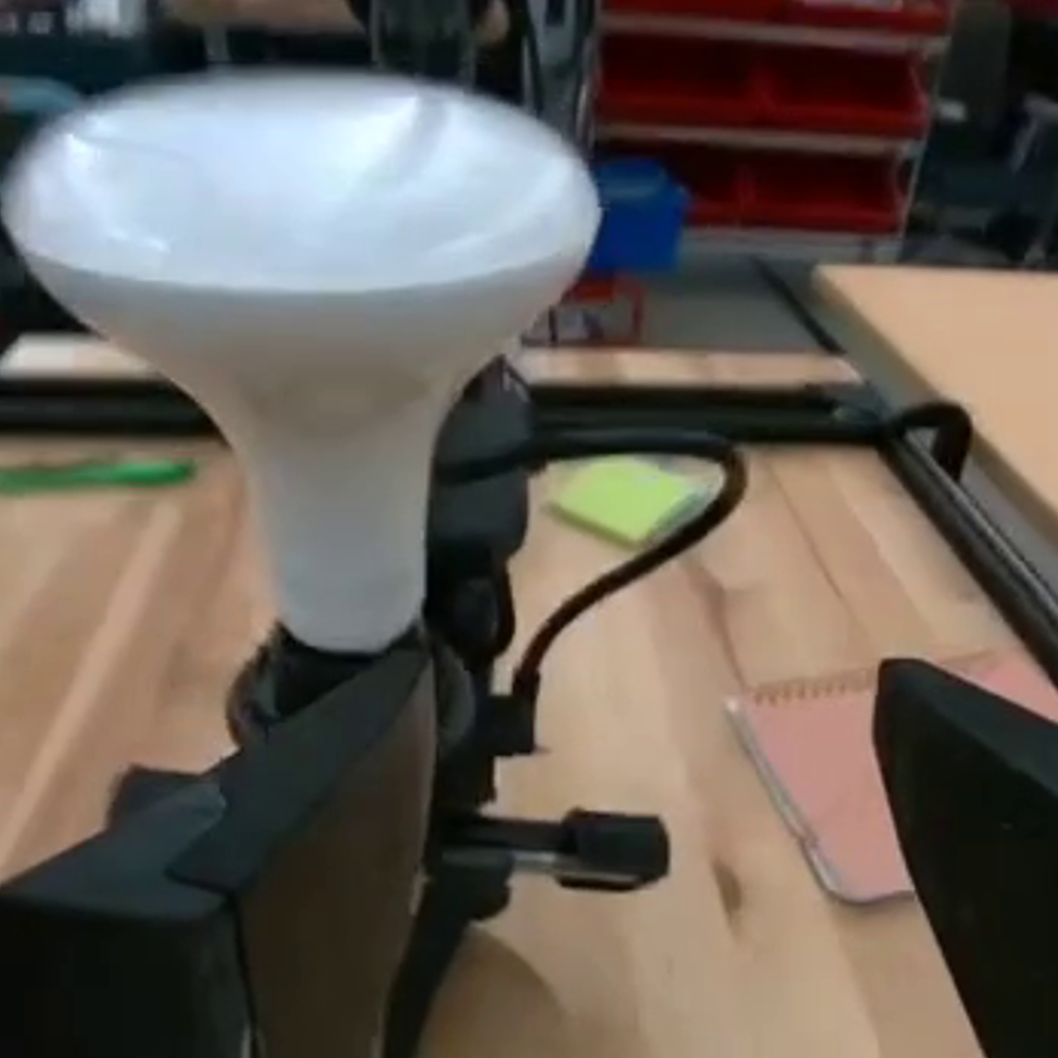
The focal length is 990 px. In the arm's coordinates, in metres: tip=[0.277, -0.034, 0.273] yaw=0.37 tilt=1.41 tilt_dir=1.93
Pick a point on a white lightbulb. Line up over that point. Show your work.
White lightbulb: pixel (303, 269)
Spot straight below the gripper: below the picture
Offset right in the picture ≈ -0.051 m
Offset up in the picture ≈ 0.059 m
Picture right, in the arm's axes = (cos(yaw), sin(yaw)) = (cos(0.37), sin(0.37)) = (0.932, 0.362)
Picture up, in the arm's axes = (-sin(yaw), cos(yaw)) = (-0.362, 0.932)
Move = offset right * picture right + offset up * picture up = -0.051 * (0.932, 0.362) + 0.059 * (-0.362, 0.932) = (-0.069, 0.037) m
Goal = tip + move = (0.277, -0.034) + (-0.069, 0.037) = (0.208, 0.003) m
Distance to move = sqrt((-0.069)^2 + 0.037^2) = 0.078 m
Already lined up (within 0.02 m)? 0.078 >= 0.02, so no
